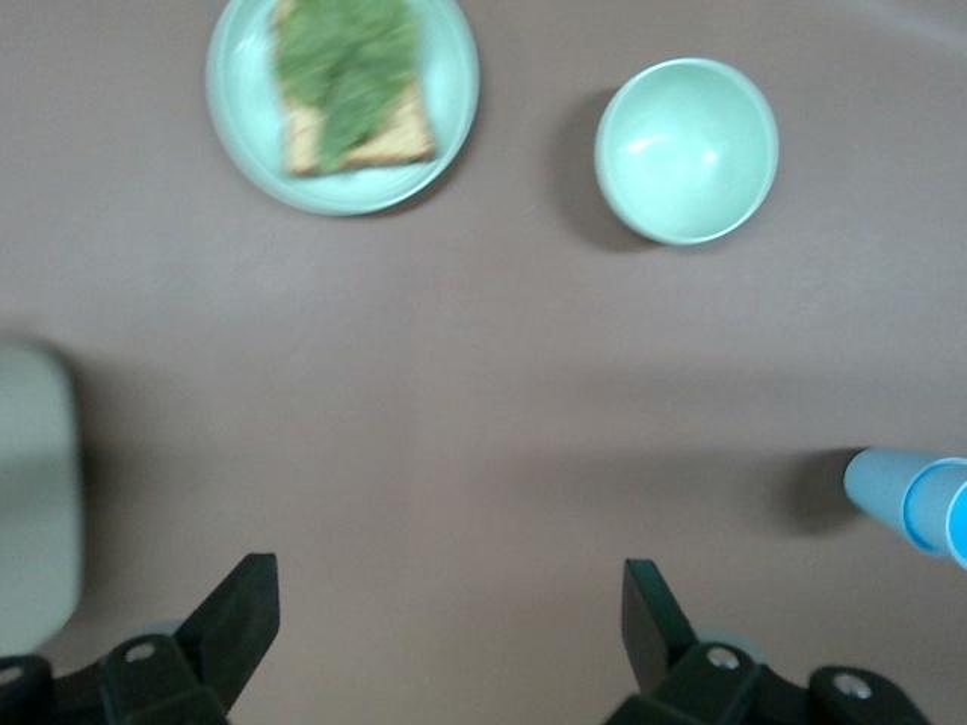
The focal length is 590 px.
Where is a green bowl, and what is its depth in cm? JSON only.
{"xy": [686, 147], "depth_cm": 47.7}
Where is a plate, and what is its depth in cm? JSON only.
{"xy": [244, 94], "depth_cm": 45.6}
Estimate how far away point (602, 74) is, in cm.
48.1
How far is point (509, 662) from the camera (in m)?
0.53
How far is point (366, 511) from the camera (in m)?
0.51
